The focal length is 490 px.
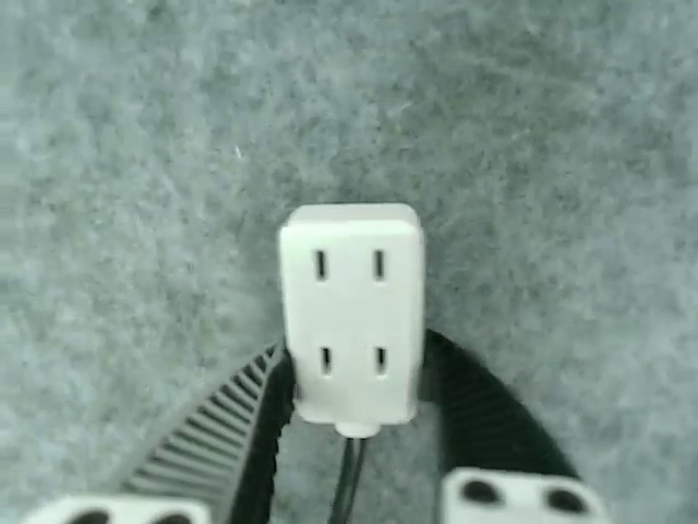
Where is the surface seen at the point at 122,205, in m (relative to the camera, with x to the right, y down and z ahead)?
(-0.046, -0.011, 0.107)

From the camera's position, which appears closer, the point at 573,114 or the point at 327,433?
the point at 573,114

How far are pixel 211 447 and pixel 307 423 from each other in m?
0.044

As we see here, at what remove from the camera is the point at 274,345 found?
0.370 ft

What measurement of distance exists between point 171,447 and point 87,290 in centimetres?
4.9

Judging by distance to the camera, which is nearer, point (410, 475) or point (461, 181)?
point (461, 181)

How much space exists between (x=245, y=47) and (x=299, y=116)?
16 mm

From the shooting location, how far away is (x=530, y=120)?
0.104 meters

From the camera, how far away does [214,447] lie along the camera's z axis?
82mm

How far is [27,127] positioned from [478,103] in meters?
0.092

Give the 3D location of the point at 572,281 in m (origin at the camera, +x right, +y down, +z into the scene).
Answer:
(0.054, 0.006, 0.116)

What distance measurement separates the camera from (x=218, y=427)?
8.7 centimetres

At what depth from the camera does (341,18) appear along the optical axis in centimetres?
9.6

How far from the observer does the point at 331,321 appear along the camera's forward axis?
0.100 meters

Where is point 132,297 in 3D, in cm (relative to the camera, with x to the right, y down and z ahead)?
(-4.7, 0.9, 11.4)

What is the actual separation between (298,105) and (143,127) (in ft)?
0.104

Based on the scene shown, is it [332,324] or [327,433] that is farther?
[327,433]

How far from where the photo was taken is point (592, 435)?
0.130m

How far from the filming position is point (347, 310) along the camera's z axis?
9.9 cm

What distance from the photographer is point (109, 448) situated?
12.8 centimetres

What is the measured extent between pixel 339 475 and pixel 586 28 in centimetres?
11.6
